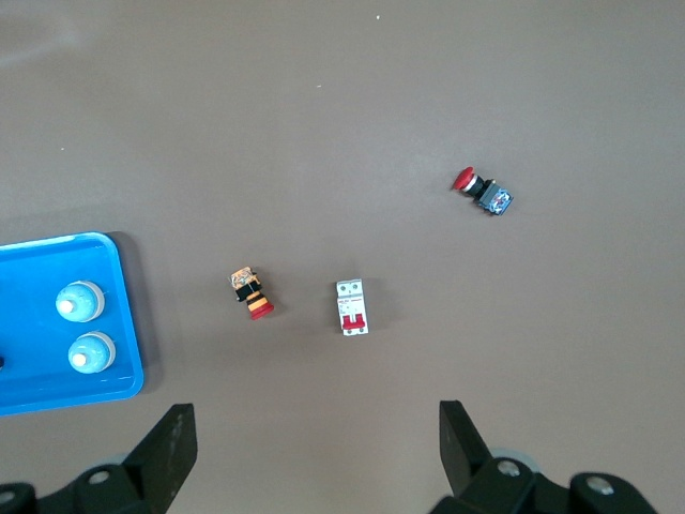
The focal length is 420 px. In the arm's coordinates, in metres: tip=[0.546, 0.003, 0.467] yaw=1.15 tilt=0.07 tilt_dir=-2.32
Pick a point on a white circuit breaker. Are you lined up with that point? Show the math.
White circuit breaker: pixel (350, 291)
Where the gripper would land: (355, 268)
Offset right in the picture: about -0.006 m
Offset up in the picture: about -0.028 m
Picture right, in the arm's axes = (cos(yaw), sin(yaw)) = (cos(1.15), sin(1.15)) = (0.408, 0.913)
Picture up, in the arm's axes = (-sin(yaw), cos(yaw)) = (-0.913, 0.408)
Move = offset right * picture right + offset up * picture up = -0.006 * (0.408, 0.913) + (-0.028) * (-0.913, 0.408) = (0.023, -0.017) m
Target = tip + move = (0.546, 0.003) + (0.023, -0.017) = (0.569, -0.014) m
Length of the move = sqrt(0.023^2 + (-0.017)^2) = 0.029 m
Lined up (within 0.02 m)? 0.029 >= 0.02, so no
